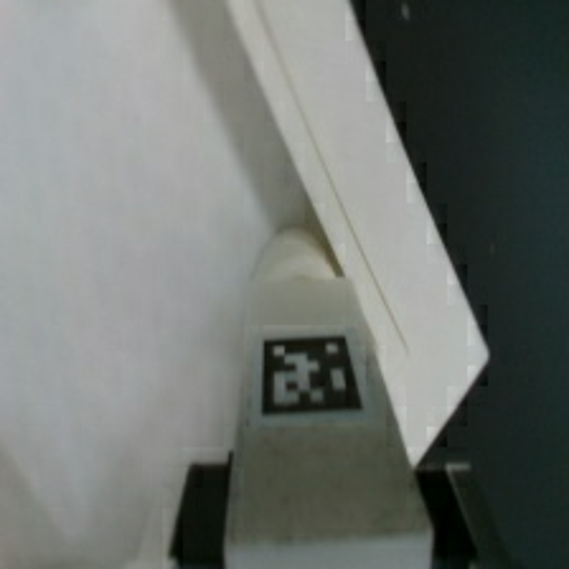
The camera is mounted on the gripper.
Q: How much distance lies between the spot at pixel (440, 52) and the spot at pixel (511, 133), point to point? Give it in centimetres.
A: Around 3 cm.
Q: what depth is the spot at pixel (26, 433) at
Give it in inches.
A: Roughly 6 in from the viewpoint.
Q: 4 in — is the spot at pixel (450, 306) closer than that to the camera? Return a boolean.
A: False
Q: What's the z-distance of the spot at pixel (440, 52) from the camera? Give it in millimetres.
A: It's 147 mm away.
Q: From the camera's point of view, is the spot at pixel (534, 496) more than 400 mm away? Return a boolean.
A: False
